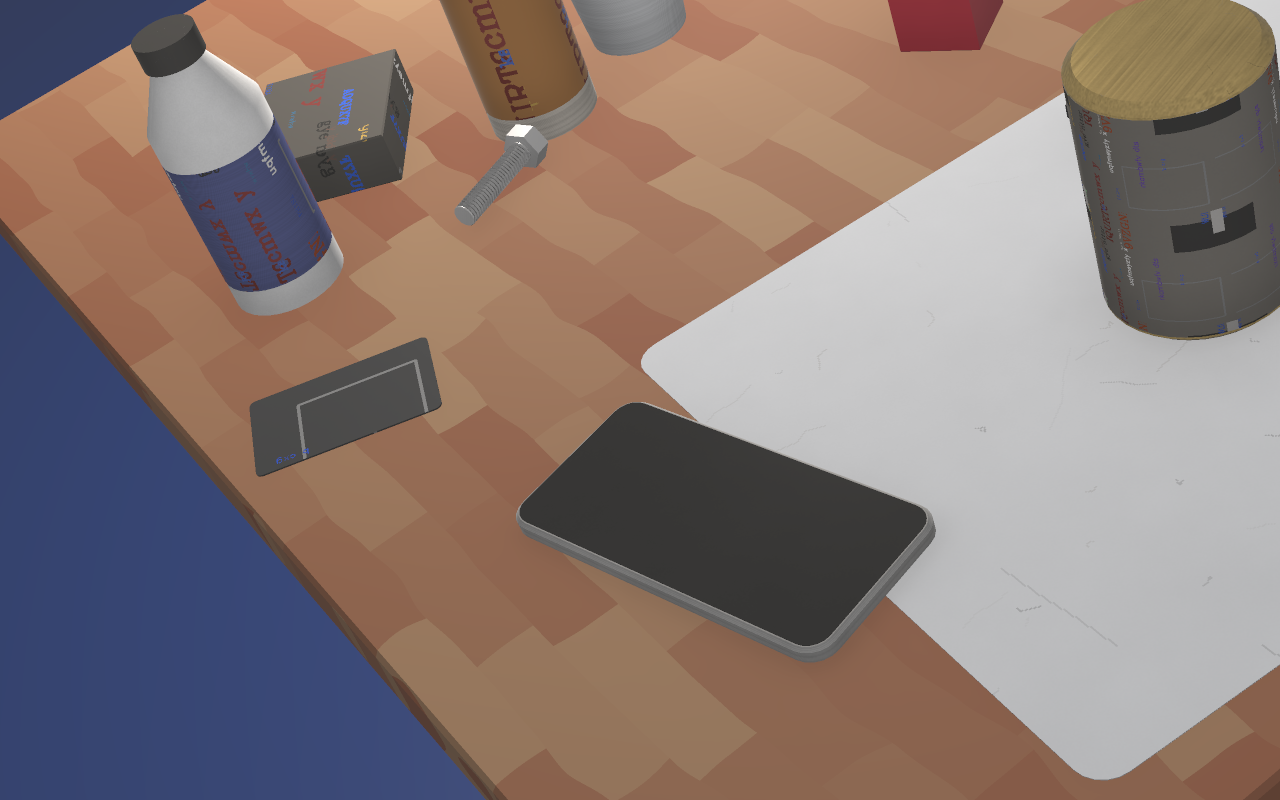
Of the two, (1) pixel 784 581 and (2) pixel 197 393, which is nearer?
(1) pixel 784 581

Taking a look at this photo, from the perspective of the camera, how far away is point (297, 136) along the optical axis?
1022 millimetres

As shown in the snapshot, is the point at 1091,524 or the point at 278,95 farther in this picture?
the point at 278,95

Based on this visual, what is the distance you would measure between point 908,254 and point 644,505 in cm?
17.1

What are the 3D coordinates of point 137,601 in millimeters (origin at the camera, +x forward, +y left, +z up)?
(1901, 475, -191)

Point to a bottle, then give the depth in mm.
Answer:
(234, 172), 907 mm

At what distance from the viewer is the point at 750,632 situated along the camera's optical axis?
2.316 feet

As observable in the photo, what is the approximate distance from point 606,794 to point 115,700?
1.226 metres

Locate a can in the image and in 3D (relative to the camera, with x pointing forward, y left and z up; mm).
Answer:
(1180, 163), at (700, -188, 82)

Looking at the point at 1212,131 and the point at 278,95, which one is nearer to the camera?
the point at 1212,131

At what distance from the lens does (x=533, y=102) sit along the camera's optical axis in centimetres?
98.7

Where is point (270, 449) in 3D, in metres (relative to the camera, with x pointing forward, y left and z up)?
(0.878, 0.161, -0.022)

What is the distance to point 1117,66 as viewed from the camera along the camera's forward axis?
0.711 m

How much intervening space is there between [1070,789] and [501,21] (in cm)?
49.1

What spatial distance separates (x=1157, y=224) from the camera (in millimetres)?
720

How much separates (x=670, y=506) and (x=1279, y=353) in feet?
0.761

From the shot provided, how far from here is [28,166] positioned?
114.8 centimetres

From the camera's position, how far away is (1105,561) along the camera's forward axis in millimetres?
689

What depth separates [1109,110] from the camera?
2.290 ft
